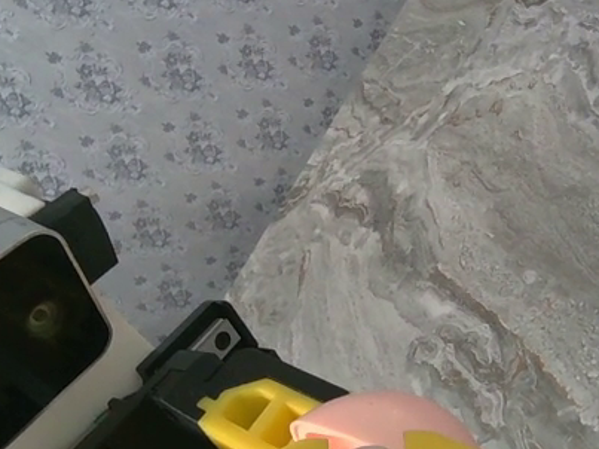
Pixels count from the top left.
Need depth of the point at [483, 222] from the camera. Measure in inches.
Roughly 17.2 in from the viewpoint.
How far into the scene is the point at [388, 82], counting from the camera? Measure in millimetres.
Depth: 633 mm.
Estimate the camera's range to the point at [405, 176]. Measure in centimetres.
The point at [405, 176] sits about 53.8 cm away.
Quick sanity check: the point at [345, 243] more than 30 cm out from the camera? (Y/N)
Y
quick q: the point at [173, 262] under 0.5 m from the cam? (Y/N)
N
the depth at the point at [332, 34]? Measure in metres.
Looks like 0.719 m.
